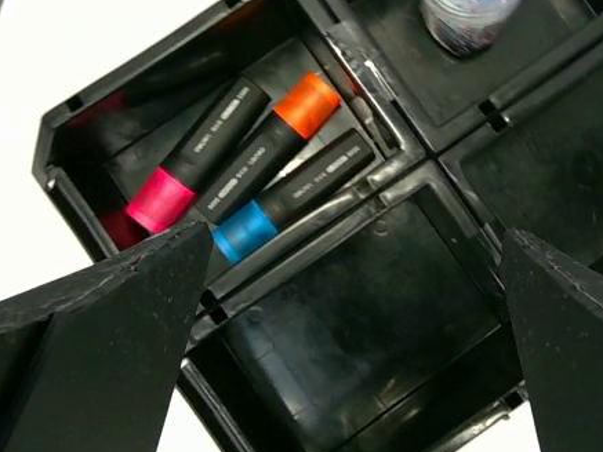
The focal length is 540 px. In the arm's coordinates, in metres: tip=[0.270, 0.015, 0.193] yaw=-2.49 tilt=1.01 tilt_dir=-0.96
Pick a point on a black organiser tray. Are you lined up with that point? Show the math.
Black organiser tray: at (351, 354)
Where the gripper would land if it went straight down: (349, 240)
Gap right in the picture ≈ 0.002 m
Gap up in the picture ≈ -0.068 m
Picture right, in the arm's axes = (cos(yaw), sin(yaw)) = (cos(-2.49), sin(-2.49)) = (-0.795, -0.606)
Picture up, in the arm's axes = (-sin(yaw), cos(yaw)) = (0.606, -0.795)
Move = gap right × picture right + gap up × picture up = 0.002 × (-0.795, -0.606) + (-0.068) × (0.606, -0.795) = (-0.043, 0.053) m
New position = tip + move = (0.270, 0.015) + (-0.043, 0.053) = (0.227, 0.068) m
Length of the move = √((-0.043)² + 0.053²) = 0.068 m
Lined up (within 0.02 m)? 0.068 ≥ 0.02, so no
